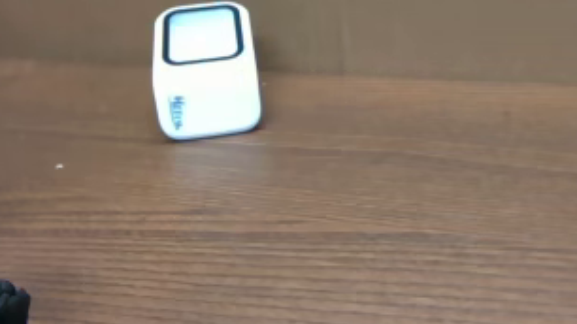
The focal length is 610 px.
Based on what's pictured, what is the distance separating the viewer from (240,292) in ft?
1.248

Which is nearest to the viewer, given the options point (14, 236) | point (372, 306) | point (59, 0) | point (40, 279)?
point (372, 306)

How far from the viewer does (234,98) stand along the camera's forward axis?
1.769ft

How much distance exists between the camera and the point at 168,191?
19.17 inches

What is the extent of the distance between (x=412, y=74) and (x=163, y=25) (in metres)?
0.254

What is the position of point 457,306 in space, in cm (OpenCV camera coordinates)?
(9.6, 8.1, 34.9)

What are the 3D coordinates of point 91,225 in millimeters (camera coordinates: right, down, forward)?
(-138, 43, 458)

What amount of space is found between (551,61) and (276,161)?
0.289 m

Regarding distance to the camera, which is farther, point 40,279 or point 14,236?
point 14,236

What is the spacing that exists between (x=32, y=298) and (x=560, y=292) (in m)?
0.314

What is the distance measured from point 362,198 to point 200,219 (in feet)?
0.383

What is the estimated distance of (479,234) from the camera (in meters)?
0.400

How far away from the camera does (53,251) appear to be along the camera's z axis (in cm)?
43.7

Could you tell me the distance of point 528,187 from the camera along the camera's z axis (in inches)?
17.28

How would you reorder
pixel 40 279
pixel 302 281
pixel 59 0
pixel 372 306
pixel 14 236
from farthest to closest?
pixel 59 0 → pixel 14 236 → pixel 40 279 → pixel 302 281 → pixel 372 306

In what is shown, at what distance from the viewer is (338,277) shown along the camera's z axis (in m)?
0.381

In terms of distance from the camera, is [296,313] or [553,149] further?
[553,149]

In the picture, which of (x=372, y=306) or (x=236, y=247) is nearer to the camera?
(x=372, y=306)

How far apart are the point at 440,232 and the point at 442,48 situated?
0.259m

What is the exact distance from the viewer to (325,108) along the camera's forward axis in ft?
1.918

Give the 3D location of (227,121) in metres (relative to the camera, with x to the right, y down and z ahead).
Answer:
(-0.052, -0.037, 0.547)

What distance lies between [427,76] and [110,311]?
0.388 meters

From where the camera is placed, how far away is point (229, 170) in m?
0.506
